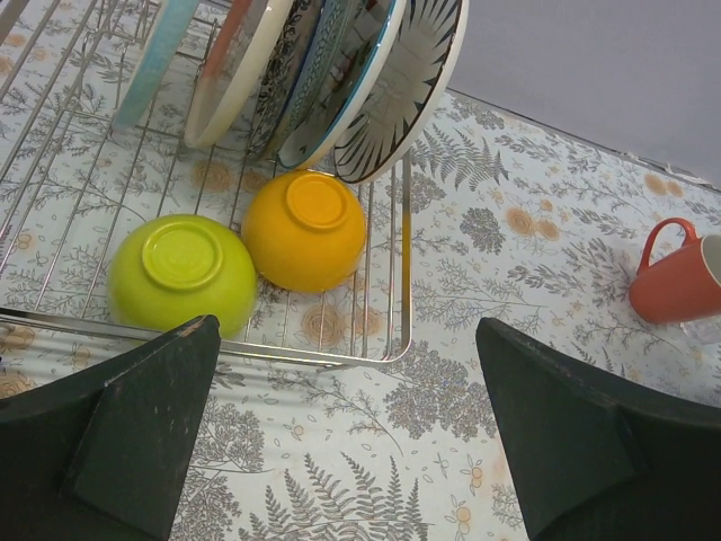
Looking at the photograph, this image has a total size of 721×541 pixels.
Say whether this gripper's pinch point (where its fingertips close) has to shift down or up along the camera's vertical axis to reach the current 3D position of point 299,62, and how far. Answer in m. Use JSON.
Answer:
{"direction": "up", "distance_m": 0.157}

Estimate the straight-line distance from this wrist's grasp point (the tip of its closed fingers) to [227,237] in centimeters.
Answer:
20.5

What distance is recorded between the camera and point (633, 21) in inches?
20.56

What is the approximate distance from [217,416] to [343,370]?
11.0 cm

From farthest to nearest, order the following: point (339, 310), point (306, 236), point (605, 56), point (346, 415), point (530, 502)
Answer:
point (605, 56) > point (339, 310) > point (346, 415) > point (306, 236) > point (530, 502)

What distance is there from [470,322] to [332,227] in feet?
0.629

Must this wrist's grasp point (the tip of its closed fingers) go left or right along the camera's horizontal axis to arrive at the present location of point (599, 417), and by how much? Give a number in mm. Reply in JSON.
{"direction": "right", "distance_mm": 45}

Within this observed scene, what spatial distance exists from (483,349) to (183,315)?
21.5 cm

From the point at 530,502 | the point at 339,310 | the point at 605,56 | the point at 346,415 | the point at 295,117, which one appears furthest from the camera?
the point at 605,56

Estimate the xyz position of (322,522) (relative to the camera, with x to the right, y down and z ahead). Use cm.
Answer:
(-2.2, 18.7, 33.2)

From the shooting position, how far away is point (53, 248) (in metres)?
0.355

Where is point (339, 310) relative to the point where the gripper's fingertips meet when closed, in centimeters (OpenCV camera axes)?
(-1.0, 1.5, 26.1)

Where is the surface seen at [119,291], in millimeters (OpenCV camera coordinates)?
(-156, 11, 297)

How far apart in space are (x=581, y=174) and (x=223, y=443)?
22.47 inches

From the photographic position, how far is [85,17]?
1.473ft

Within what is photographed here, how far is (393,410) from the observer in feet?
1.265

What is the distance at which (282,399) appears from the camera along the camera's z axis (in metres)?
0.361

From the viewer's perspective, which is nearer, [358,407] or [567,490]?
[567,490]

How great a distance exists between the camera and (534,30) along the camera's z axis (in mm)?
545

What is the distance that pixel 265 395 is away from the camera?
358 millimetres

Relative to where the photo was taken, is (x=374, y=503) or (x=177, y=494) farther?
(x=374, y=503)

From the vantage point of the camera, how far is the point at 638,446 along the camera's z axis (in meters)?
0.067

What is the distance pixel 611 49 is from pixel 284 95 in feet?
1.565

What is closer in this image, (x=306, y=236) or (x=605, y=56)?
(x=306, y=236)

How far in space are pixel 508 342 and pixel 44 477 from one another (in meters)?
0.108

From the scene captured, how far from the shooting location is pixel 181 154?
0.428m

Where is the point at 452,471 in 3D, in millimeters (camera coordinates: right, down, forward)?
(87, 170, 379)
